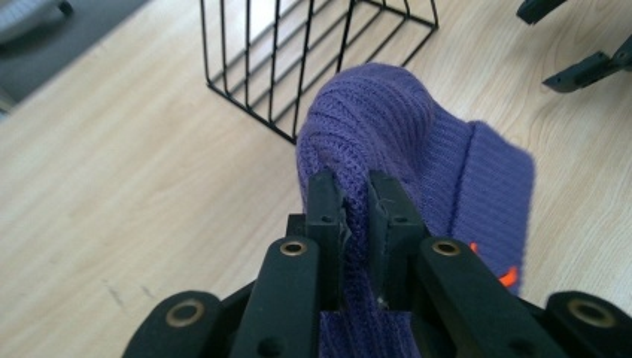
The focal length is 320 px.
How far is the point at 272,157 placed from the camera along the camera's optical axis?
29.4 cm

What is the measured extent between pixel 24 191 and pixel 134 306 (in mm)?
184

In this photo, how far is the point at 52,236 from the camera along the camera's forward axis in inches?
11.58

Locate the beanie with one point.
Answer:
(418, 140)

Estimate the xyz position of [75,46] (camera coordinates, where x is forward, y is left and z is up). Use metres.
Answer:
(1.339, 1.006, 0.552)

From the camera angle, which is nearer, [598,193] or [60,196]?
[598,193]

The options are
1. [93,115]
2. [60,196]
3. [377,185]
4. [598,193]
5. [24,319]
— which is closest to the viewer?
[377,185]

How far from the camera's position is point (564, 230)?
0.761 ft

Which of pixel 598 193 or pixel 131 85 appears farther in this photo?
pixel 131 85

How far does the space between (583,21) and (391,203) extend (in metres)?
0.358

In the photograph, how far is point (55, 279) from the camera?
0.275 meters

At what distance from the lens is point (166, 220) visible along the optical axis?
283 millimetres

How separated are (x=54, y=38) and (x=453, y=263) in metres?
1.862

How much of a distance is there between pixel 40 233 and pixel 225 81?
224mm

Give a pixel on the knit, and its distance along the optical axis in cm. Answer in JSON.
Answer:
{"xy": [356, 196], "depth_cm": 10.4}

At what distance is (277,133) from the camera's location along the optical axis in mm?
301

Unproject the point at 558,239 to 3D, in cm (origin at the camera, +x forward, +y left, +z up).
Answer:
(23.0, -17.3, -4.3)

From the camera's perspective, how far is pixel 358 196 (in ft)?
0.343

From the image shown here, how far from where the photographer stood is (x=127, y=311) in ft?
0.835
